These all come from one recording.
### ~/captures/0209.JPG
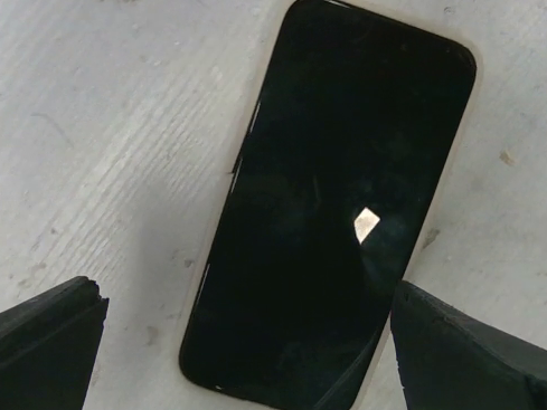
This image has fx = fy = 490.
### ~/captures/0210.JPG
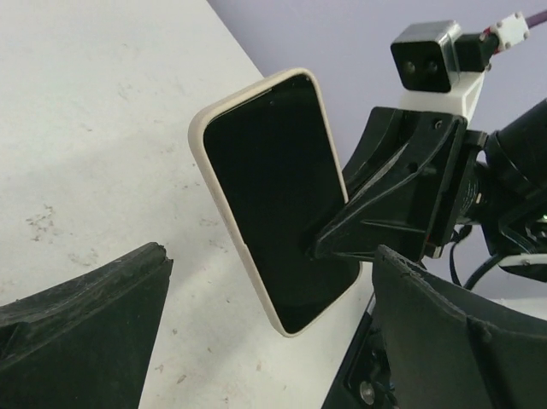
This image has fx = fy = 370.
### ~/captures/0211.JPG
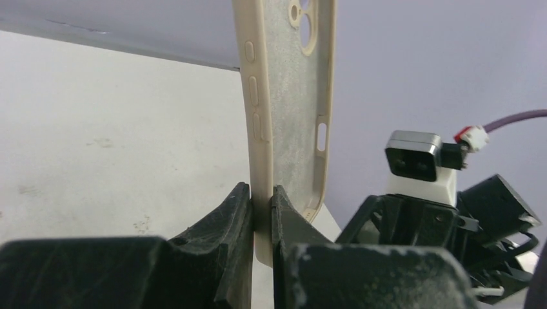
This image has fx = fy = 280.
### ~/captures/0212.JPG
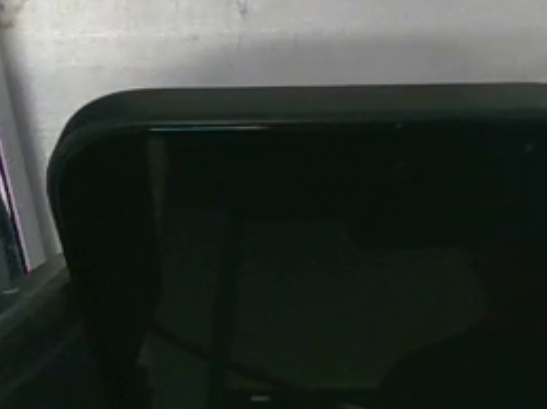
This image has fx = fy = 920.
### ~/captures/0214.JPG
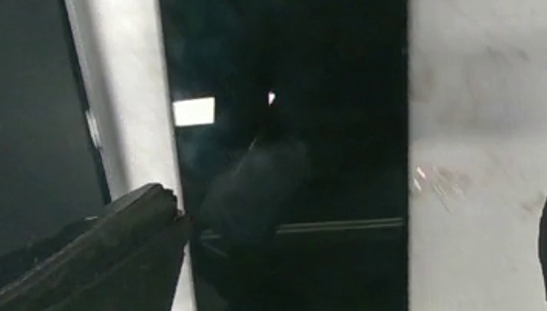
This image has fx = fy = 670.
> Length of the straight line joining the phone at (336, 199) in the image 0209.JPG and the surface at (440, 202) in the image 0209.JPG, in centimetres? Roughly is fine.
4 centimetres
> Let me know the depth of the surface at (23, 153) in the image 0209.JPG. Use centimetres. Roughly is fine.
17 centimetres
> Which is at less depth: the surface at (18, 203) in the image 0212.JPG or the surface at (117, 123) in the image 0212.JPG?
The surface at (117, 123) in the image 0212.JPG
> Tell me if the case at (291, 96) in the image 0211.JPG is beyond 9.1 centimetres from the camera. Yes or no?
Yes
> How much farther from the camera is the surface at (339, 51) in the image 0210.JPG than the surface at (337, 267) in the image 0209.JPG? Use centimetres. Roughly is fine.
52 centimetres
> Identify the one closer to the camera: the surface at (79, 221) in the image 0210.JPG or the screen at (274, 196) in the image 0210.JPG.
The screen at (274, 196) in the image 0210.JPG
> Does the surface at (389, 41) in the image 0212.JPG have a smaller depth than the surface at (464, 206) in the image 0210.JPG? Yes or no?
Yes
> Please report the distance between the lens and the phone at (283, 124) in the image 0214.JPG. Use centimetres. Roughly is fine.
21 centimetres
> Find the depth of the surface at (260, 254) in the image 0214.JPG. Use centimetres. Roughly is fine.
22 centimetres
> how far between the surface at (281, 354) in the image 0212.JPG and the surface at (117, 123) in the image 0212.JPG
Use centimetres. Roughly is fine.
4 centimetres
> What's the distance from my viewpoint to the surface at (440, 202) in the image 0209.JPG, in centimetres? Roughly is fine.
19 centimetres
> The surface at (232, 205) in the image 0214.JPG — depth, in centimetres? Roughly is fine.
22 centimetres
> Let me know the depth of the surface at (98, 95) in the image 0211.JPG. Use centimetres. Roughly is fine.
46 centimetres
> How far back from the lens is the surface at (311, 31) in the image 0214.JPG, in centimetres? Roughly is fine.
20 centimetres
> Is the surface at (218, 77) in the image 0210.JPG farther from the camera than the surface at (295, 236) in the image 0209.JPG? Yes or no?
Yes
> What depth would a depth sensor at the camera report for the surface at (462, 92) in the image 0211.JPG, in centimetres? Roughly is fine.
66 centimetres
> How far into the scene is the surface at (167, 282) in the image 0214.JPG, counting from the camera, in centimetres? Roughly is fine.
15 centimetres
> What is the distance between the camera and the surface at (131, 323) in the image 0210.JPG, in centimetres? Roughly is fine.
11 centimetres
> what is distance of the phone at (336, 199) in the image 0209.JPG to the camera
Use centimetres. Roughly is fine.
18 centimetres
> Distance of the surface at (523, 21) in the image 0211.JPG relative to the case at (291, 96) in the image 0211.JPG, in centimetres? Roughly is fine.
74 centimetres
